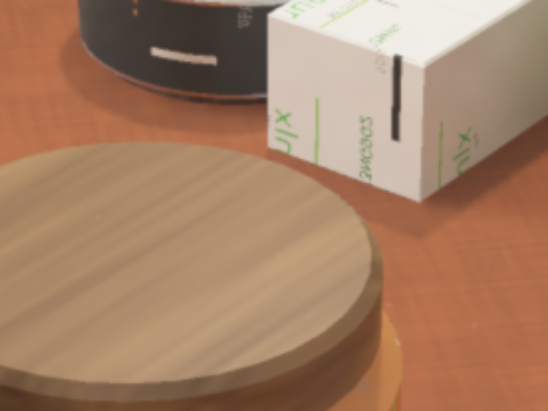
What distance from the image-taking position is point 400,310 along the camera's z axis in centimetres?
63.6

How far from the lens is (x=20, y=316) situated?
0.435 metres

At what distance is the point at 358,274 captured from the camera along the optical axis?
447 millimetres

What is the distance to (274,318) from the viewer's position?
0.435m

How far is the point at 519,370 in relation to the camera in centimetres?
61.4

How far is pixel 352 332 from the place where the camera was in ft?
1.430

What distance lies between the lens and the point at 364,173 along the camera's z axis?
2.247 ft
